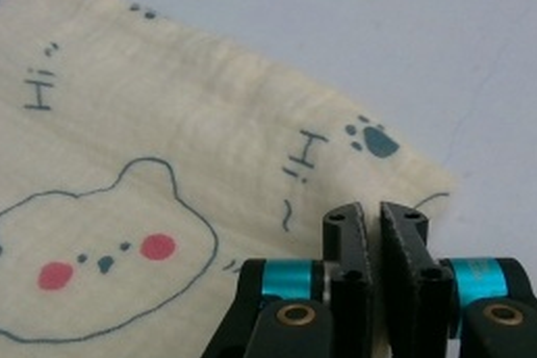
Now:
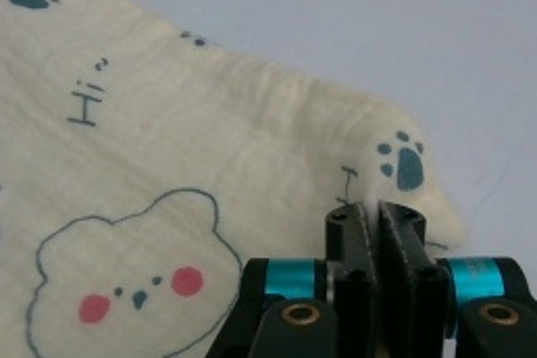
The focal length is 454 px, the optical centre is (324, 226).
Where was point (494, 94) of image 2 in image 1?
[477, 1]
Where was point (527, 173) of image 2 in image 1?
[516, 62]
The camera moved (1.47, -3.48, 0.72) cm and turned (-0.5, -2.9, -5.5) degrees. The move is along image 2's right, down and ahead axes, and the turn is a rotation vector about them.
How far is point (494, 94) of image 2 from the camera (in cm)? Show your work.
In image 1: (477, 1)
Lens distortion: small
Corrected for the turn = (477, 1) rotated by (0.5, 2.9, 5.5) degrees = (526, 9)
Parallax in y = 9 - 94 = -85 px
Pixels from centre = 9 - 226 = -217 px
Depth = (focal length * move down - pixels from centre * move ahead) / parallax = (454 * (-3.48) - (-217) * 0.72) / (-85) = (-1579.92 - (-156.24)) / (-85) = -1423.68 / (-85) = 16.7 cm
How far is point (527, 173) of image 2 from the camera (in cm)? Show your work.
In image 1: (516, 62)
Lens distortion: small
Corrected for the turn = (516, 62) rotated by (0.5, 2.9, 5.5) degrees = (560, 74)
Parallax in y = 74 - 173 = -99 px
Pixels from centre = 74 - 226 = -152 px
Depth = (focal length * move down - pixels from centre * move ahead) / parallax = (454 * (-3.48) - (-152) * 0.72) / (-99) = (-1579.92 - (-109.44)) / (-99) = -1470.48 / (-99) = 14.9 cm
